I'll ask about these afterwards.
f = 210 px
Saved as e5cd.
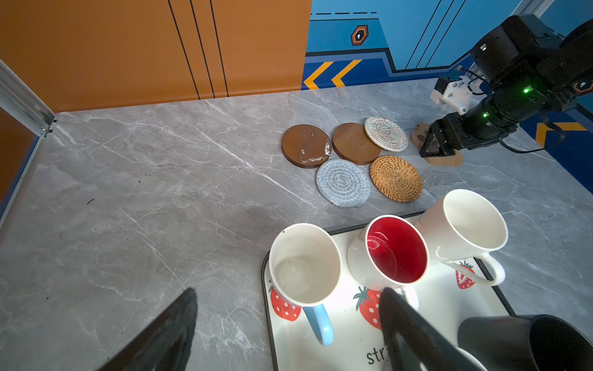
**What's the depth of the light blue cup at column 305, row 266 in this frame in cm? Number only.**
32.1

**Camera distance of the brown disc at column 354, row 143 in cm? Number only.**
46.4

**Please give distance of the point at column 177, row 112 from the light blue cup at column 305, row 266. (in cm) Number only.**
42.6

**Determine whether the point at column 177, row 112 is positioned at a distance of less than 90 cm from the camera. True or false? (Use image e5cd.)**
true

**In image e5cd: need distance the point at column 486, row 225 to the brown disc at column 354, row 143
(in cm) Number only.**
25.7

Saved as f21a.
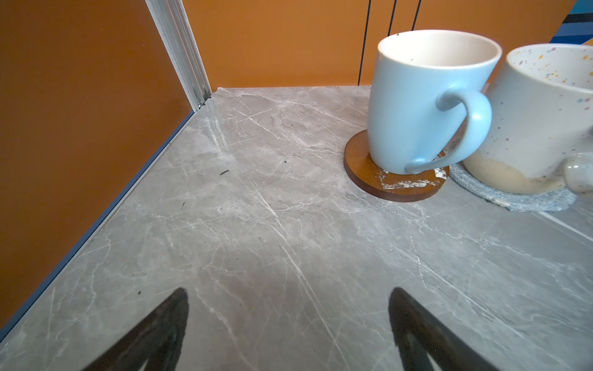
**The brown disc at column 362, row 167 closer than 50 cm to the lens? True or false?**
true

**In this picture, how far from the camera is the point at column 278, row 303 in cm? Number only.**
16.2

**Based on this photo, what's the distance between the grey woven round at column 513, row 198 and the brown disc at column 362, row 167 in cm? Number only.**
13.8

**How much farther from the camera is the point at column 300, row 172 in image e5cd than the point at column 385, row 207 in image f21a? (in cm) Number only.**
21.7

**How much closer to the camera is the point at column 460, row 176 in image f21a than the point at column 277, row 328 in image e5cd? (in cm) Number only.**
6.7

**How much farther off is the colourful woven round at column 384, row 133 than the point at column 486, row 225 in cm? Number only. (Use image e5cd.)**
18.9

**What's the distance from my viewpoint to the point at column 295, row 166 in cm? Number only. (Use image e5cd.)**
43.1

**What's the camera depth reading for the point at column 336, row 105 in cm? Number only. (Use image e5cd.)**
54.2

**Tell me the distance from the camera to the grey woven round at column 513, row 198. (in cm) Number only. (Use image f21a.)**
19.5

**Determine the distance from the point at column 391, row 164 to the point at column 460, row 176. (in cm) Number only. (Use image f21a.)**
7.8

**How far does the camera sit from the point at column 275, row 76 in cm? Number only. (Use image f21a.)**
42.9

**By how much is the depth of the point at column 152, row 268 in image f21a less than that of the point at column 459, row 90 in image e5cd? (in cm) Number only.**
21.3

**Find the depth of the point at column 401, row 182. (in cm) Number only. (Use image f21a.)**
21.2

